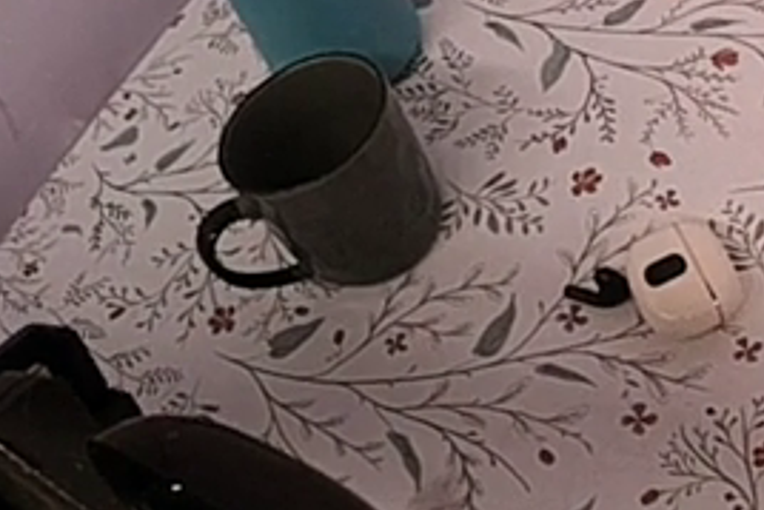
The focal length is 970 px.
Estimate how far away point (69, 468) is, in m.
0.155
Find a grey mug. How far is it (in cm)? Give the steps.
Location: (360, 195)
Edge pixels: (317, 58), (317, 280)
Size in pixels = 280 - 58 = 222 px
Physical size ≈ 11.2 cm
Depth = focal length · physical size / size in pixels = 970 · 11.2 / 222 = 48.9 cm
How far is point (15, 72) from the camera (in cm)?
74.0
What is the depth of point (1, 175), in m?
0.746
